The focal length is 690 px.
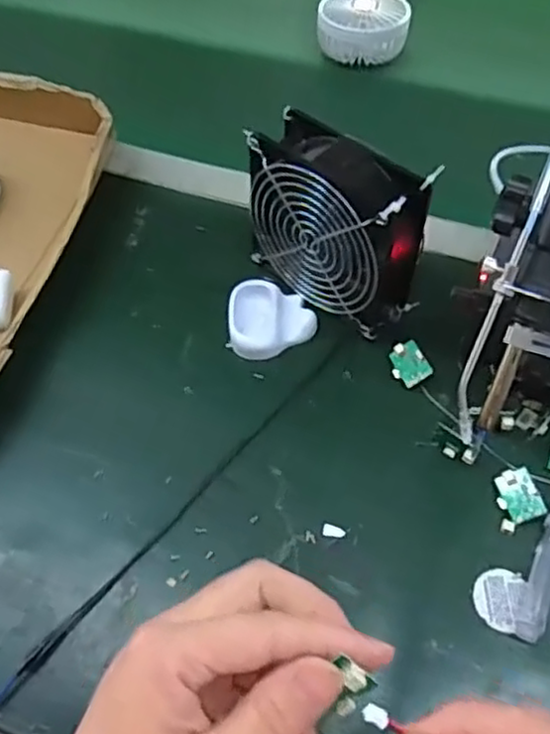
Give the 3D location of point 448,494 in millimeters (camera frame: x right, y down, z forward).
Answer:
(106, 78, 429)

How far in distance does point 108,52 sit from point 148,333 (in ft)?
2.024

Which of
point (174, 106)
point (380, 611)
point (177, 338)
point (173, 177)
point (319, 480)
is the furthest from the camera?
point (174, 106)

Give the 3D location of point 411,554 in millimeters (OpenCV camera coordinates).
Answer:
(80, 110, 410)

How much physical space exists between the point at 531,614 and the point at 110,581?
237 millimetres

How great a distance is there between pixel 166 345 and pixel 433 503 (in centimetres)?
21.4

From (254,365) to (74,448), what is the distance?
133 millimetres

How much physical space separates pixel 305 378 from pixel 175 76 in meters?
0.653

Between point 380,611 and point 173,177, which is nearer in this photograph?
point 380,611

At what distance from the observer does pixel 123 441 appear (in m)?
0.453

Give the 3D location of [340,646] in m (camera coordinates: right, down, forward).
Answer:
(0.023, 0.097, 0.244)

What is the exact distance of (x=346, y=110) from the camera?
30.39 inches

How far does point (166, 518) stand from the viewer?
425 mm

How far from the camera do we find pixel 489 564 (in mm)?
403

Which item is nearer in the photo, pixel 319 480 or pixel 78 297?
pixel 319 480

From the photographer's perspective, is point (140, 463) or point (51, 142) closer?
point (140, 463)

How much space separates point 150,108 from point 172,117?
35mm

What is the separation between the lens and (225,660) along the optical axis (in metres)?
0.238

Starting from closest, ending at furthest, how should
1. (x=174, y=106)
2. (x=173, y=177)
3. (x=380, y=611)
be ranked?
(x=380, y=611)
(x=173, y=177)
(x=174, y=106)

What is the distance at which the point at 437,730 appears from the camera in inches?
8.89

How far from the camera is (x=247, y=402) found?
47.0cm

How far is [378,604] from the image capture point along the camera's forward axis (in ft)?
1.293

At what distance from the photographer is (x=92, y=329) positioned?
505 mm
